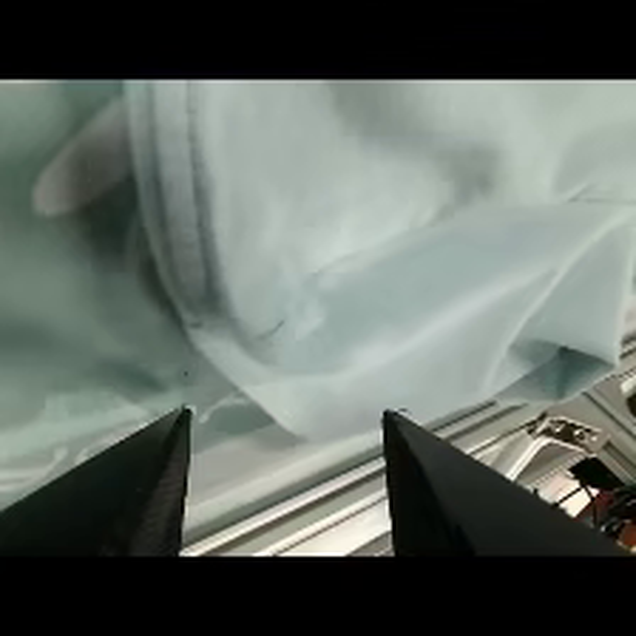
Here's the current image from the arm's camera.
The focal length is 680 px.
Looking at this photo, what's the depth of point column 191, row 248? Around 137 mm
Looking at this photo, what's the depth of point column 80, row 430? Around 159 mm
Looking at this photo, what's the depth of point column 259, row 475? Around 235 mm
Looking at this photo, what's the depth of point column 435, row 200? Around 177 mm
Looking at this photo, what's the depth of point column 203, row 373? Around 172 mm
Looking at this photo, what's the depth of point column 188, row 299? Around 148 mm
